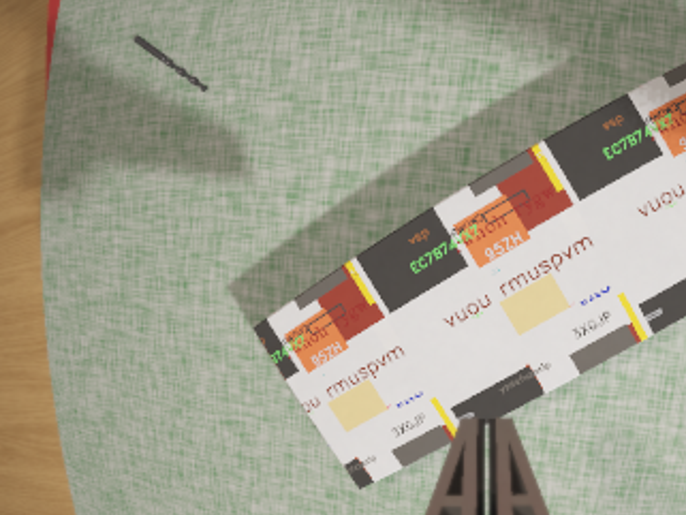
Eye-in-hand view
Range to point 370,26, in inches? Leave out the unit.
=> 9.7
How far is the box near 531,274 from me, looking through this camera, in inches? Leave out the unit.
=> 8.2
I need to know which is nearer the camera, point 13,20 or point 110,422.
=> point 110,422
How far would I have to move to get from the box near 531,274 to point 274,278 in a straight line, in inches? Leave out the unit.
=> 4.8
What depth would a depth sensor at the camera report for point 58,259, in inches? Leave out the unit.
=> 12.7
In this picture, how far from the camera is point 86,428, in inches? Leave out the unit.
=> 13.0
